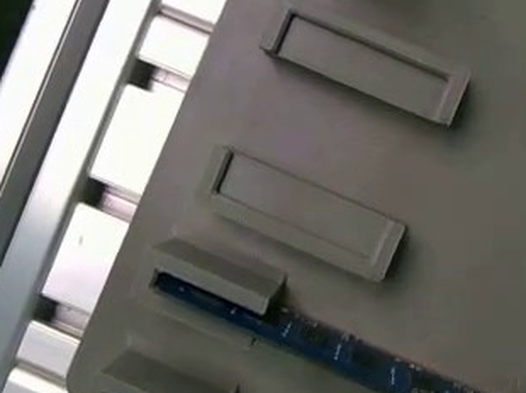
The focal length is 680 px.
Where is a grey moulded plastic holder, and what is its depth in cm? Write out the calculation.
Position in the image: (336, 48)
Edge pixels: (273, 22), (460, 98)
Apparent size = √((460 − 273)² + (98 − 22)²) = 202 px
True size ≈ 5.6 cm
Depth = focal length × true size / apparent size = 680 × 5.6 / 202 = 18.9 cm
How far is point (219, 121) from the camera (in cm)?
20.0
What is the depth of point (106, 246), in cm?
20.7
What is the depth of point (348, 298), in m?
0.199
